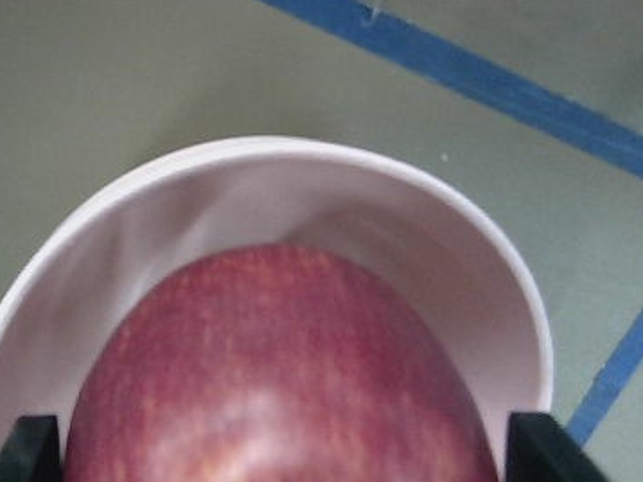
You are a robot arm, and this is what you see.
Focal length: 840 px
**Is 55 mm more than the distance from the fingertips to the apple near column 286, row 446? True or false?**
true

